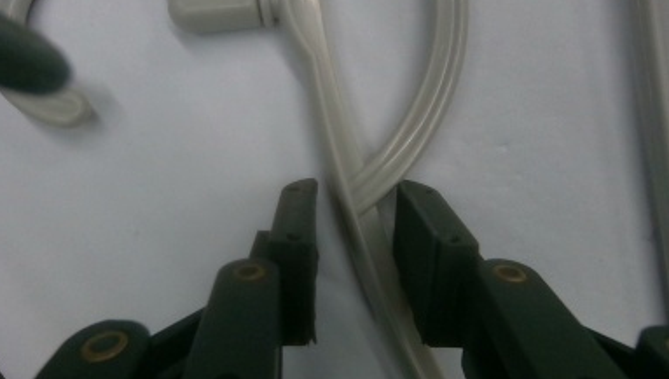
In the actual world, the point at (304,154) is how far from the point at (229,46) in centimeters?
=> Close to 3.9 centimetres.
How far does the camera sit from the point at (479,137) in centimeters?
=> Its depth is about 10.3 centimetres.
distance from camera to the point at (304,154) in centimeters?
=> Maybe 10.8 centimetres.
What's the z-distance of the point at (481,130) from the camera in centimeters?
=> 10.3 centimetres.
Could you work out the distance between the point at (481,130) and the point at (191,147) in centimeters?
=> Estimated: 8.1 centimetres.
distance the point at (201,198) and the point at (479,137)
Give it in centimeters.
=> It comes to 7.9 centimetres.
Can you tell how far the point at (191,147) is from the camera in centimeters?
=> 10.7 centimetres or so.
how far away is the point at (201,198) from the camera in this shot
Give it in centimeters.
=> Roughly 10.7 centimetres.
